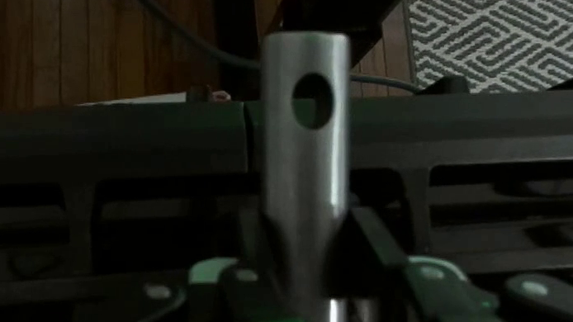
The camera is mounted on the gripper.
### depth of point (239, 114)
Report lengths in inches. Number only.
10.5

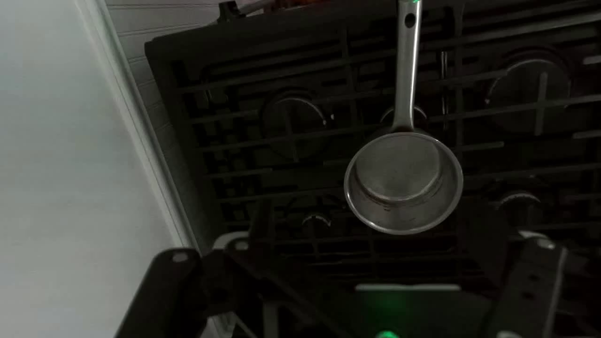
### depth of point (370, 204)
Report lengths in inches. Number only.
21.8

